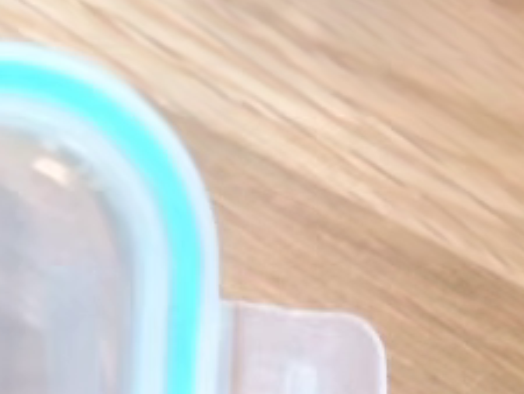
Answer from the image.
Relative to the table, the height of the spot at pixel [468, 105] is 0.0 centimetres.
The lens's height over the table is 27.2 centimetres.
